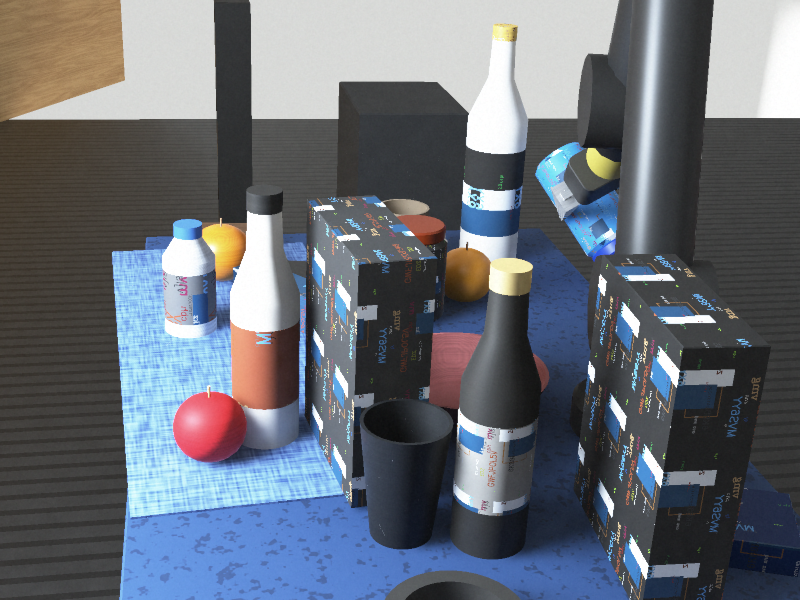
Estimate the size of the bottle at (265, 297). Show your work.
True span ≈ 23.5 cm
Endpoints: (265, 185), (265, 448)
Span in pixels = 448 − 185 = 263 px
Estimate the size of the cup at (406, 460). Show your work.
True span ≈ 11.5 cm
Endpoints: (406, 399), (406, 548)
Span in pixels = 548 − 399 = 149 px
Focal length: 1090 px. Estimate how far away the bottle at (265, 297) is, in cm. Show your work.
Distance from the camera = focal length × true span ÷ span in pixels = 1090 × 23.5 ÷ 263 = 97.4 cm
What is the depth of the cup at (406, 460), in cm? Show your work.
Distance from the camera = focal length × true span ÷ span in pixels = 1090 × 11.5 ÷ 149 = 84.1 cm
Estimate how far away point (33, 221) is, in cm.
401.4
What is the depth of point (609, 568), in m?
0.84
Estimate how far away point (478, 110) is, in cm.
136.1
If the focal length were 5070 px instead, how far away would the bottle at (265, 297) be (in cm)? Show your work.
Distance from the camera = focal length × true span ÷ span in pixels = 5070 × 23.5 ÷ 263 = 453.0 cm
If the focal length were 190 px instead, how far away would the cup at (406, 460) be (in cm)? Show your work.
Distance from the camera = focal length × true span ÷ span in pixels = 190 × 11.5 ÷ 149 = 14.7 cm
